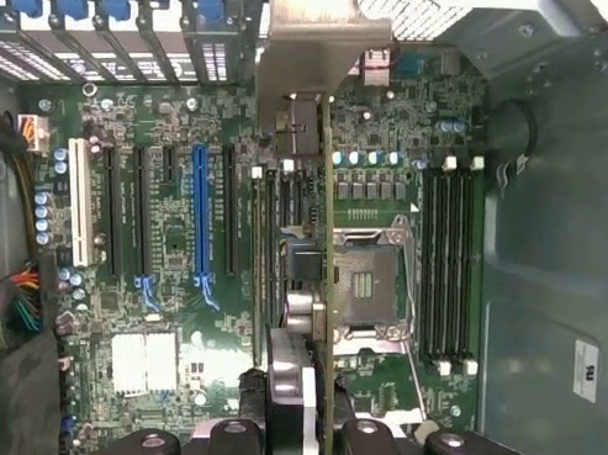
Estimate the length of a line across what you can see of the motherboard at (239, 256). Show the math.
Real size ≈ 30.4 cm
Edges: (57, 271), (480, 238)
Size in pixels = √((480 - 57)² + (271 - 238)²) = 424 px
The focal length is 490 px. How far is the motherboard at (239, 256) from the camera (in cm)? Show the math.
Depth = focal length · real size / size in pixels = 490 · 30.4 / 424 = 35.1 cm
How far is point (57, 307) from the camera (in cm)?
33.8
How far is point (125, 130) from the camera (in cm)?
33.5
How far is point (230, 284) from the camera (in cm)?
34.7
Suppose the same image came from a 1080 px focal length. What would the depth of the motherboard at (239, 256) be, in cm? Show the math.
Depth = focal length · real size / size in pixels = 1080 · 30.4 / 424 = 77.4 cm
